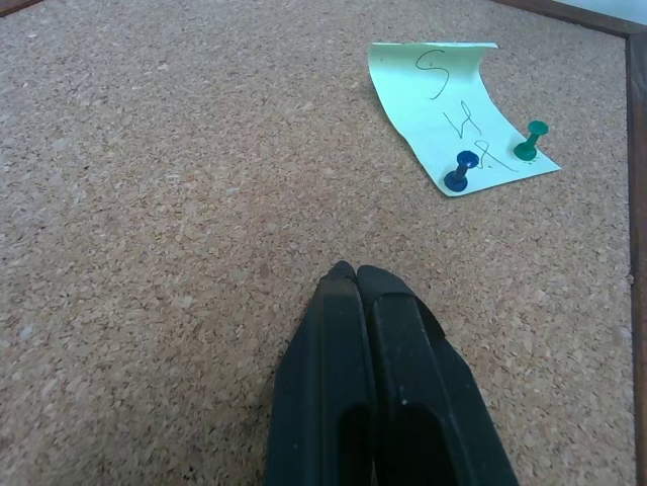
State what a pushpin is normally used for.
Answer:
A pushpin is normally used to fasten paper to a board or wall.
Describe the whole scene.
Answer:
A black gripper with its fingers together points across a speckled brown cork board. Beyond it, a curling pale green note with dark handwriting has a blue pushpin and a green pushpin stuck in its lower end. Part of a dark frame runs along the board's right side.
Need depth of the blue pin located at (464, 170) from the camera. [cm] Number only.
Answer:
12.8
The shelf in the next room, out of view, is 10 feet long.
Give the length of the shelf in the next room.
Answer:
10 feet
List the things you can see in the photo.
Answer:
A cork board with a dark frame, a pale green paper note, a blue pushpin, a green pushpin and a black gripper are in view.
